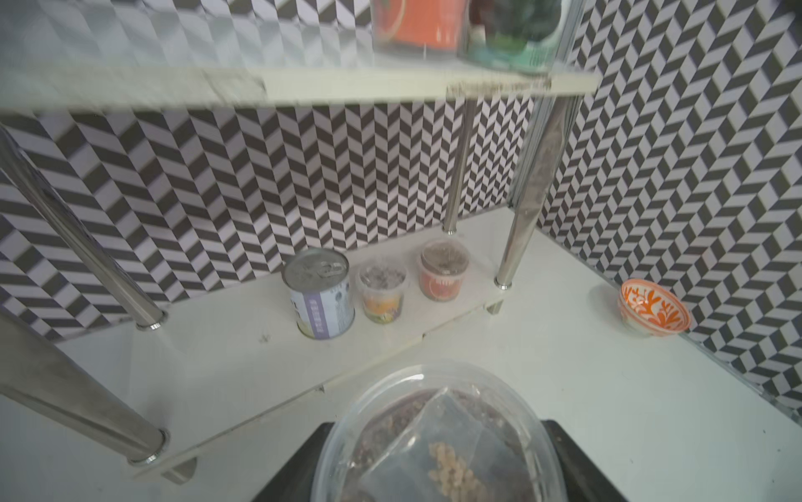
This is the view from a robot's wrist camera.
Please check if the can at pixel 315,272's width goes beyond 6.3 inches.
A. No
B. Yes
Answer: A
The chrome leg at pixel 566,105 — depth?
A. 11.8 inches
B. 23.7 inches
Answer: A
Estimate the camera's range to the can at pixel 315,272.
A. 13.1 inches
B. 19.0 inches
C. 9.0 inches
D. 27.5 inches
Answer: A
